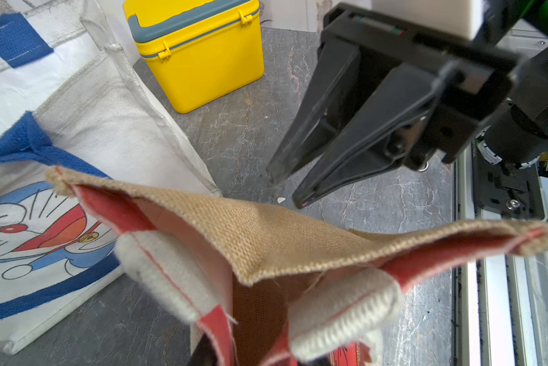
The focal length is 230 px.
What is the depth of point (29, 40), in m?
0.189
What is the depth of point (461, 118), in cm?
10.4
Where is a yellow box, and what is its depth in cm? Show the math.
Location: (192, 20)
Opposite edges: (145, 60), (259, 17)
Size in the image = √((259 - 145)² + (60 - 17)²) = 122 px
Actual size ≈ 19.0 cm
Depth = focal length × actual size / size in the image = 230 × 19.0 / 122 = 35.8 cm
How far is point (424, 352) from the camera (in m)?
0.241
